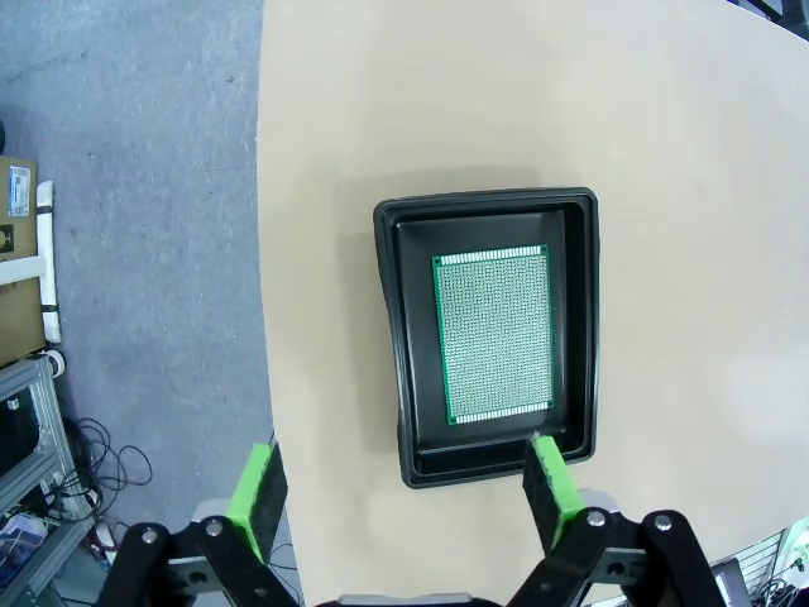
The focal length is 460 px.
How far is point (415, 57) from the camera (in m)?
0.27
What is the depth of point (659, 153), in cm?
29.3
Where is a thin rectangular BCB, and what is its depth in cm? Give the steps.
Position in the image: (493, 331)
Edges: (439, 340), (551, 329)
Size in the image = sqrt((551 - 439)**2 + (340 - 329)**2) = 113 px
Actual size ~ 8.0 cm
Distance = focal length * actual size / size in the image = 460 * 8.0 / 113 = 32.6 cm
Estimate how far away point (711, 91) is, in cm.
28.7
